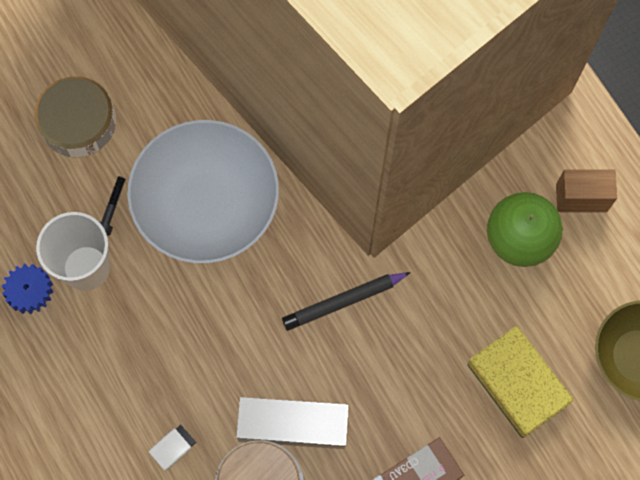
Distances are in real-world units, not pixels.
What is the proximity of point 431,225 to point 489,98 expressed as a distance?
0.835ft

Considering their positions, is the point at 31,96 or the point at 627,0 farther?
the point at 627,0

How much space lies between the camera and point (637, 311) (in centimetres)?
133.5

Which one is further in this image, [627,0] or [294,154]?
[627,0]

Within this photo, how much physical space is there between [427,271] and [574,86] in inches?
10.51

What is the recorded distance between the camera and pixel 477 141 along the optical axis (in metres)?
1.270

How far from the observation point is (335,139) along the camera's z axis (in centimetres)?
116.2

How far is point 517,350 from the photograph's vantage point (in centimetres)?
131.3

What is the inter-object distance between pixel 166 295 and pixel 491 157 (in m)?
0.384

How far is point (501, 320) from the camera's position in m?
1.352

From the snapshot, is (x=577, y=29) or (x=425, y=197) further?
(x=425, y=197)

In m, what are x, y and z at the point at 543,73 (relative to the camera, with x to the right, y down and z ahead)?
(0.218, -0.162, 1.237)

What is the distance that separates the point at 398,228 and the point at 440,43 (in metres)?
0.371

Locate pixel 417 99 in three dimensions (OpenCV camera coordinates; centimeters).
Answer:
(7.5, -10.9, 98.1)

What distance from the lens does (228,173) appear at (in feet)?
4.566

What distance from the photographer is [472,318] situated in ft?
4.436

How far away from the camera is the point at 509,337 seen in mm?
1317
